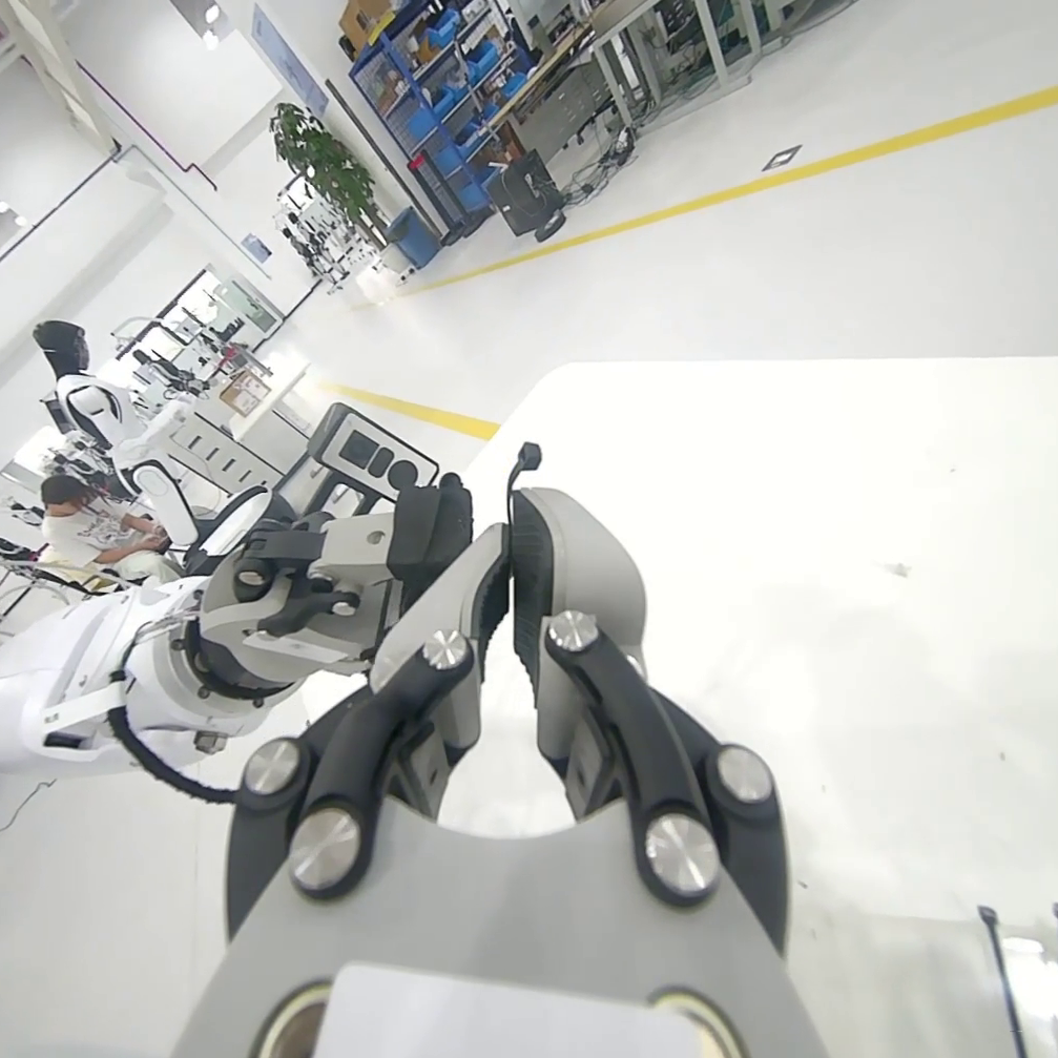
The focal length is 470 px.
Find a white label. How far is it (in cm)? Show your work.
Position in the image: (405, 1038)
Edge pixels: (319, 1036), (696, 1036)
Size in the image = 696 - 319 = 377 px
True size ~ 3.5 cm
Depth = focal length * true size / size in the image = 470 * 3.5 / 377 = 4.4 cm
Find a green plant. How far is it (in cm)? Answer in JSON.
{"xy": [306, 144], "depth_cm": 432.8}
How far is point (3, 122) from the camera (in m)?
4.556
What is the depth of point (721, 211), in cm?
204.6
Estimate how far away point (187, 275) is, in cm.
526.1
